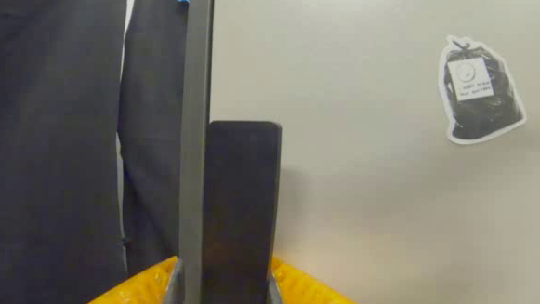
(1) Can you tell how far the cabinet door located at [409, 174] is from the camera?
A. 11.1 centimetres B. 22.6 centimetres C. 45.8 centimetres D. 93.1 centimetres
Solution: A.
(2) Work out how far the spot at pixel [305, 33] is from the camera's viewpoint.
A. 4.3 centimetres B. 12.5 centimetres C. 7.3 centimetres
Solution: B.
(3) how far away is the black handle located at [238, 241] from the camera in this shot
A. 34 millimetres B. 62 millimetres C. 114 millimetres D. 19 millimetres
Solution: C.
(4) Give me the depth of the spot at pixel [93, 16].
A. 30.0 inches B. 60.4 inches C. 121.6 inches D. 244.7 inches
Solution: A.
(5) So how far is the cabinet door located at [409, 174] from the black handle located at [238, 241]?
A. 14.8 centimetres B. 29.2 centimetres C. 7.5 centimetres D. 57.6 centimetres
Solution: C.
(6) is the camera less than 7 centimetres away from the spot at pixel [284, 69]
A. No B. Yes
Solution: A.
